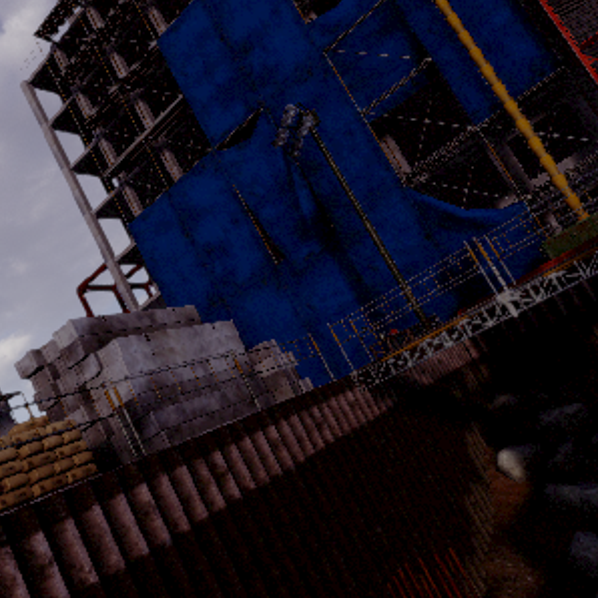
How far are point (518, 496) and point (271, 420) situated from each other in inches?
414

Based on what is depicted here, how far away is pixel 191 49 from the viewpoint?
1515 inches

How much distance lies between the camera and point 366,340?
3479 centimetres

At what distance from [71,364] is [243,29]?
30169 mm

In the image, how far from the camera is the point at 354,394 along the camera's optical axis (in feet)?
54.3

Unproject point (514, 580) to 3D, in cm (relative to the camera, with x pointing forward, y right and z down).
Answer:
(1650, 513, 697)

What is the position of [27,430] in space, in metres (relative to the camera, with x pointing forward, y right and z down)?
(9.37, -4.27, 2.06)

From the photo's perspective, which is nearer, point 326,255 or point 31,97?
point 326,255

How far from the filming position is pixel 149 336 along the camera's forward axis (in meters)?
12.1

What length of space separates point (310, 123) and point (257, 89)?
10291mm

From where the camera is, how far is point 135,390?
10938 mm

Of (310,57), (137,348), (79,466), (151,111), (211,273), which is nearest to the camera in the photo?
(79,466)

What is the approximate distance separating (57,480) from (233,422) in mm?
3605

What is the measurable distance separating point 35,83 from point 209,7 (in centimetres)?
1801

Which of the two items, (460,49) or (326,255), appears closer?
(460,49)

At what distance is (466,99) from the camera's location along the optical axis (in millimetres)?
32221

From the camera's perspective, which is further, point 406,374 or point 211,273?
point 211,273

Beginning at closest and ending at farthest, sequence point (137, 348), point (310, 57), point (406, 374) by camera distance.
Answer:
point (137, 348), point (406, 374), point (310, 57)

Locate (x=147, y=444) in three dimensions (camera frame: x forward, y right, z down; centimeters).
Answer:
(1116, -276, 264)

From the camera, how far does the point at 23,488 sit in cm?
841

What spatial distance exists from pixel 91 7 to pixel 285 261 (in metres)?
23.8

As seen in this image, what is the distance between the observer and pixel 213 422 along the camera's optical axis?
1228cm

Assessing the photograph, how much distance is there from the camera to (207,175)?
38462 millimetres
